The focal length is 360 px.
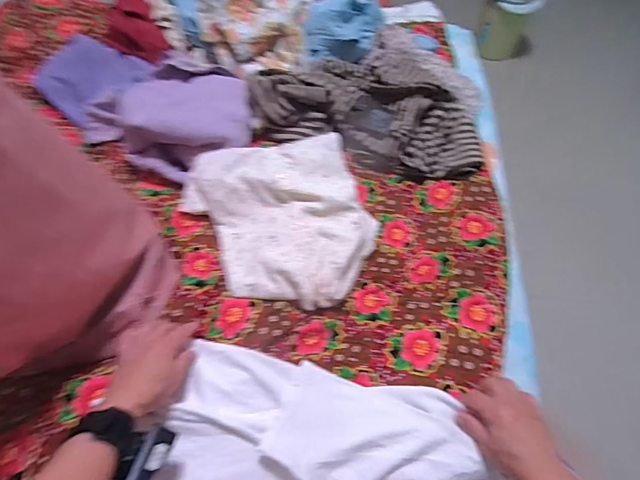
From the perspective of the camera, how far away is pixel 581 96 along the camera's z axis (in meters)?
1.542

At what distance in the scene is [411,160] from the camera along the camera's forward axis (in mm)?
679

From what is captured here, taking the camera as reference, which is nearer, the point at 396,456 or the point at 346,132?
the point at 396,456

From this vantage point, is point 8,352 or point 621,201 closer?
point 8,352

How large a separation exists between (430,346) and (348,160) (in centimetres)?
39.8

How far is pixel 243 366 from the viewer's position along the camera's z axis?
1.677ft

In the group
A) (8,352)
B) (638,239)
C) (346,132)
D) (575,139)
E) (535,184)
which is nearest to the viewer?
(8,352)

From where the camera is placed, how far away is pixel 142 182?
67.6 centimetres

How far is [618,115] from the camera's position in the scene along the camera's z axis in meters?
1.386

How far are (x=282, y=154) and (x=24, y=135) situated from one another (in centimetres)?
34.9

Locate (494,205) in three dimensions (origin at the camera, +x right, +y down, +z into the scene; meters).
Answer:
(0.309, -0.062, 0.621)

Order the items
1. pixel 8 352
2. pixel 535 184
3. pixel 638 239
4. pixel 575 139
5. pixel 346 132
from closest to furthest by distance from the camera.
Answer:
1. pixel 8 352
2. pixel 346 132
3. pixel 638 239
4. pixel 575 139
5. pixel 535 184

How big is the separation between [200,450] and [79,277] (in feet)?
0.861

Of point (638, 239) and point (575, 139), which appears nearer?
point (638, 239)

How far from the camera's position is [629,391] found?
1.310m

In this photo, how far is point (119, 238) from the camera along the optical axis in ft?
1.659

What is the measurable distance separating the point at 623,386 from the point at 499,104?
137.2cm

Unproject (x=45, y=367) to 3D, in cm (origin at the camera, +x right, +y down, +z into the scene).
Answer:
(-35.6, 16.6, 49.1)

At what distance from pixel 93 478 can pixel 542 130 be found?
205.0 centimetres

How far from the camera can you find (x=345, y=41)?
30.70 inches

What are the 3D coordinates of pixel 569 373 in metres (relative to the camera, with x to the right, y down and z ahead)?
(1.141, 0.608, 1.585)

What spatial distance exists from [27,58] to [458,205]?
929mm

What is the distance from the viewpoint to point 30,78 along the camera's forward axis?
0.768m
